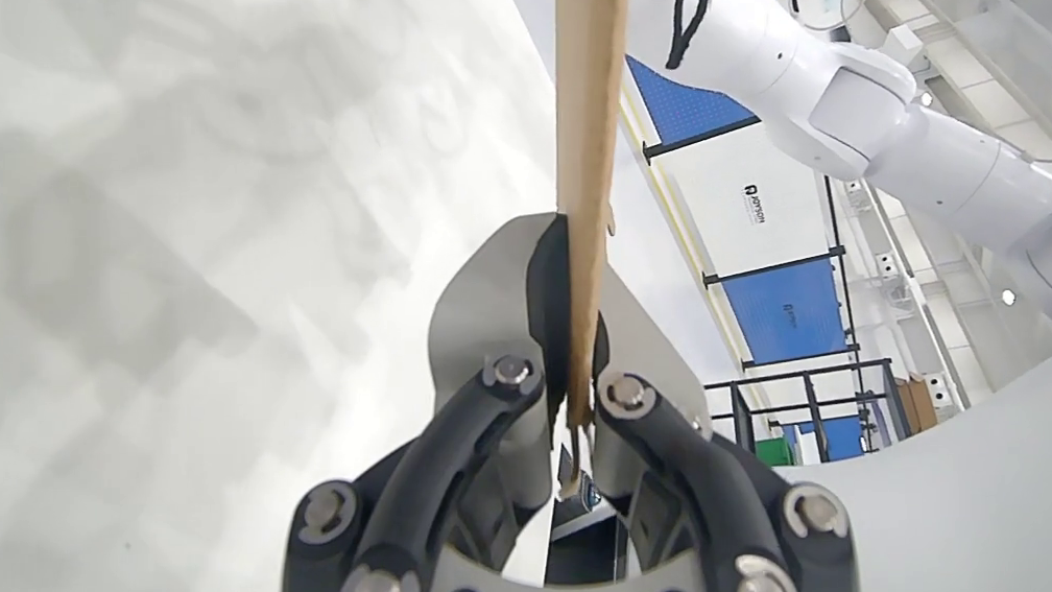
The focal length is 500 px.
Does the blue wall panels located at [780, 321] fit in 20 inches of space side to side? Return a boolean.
False
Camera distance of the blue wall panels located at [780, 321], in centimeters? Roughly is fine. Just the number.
395
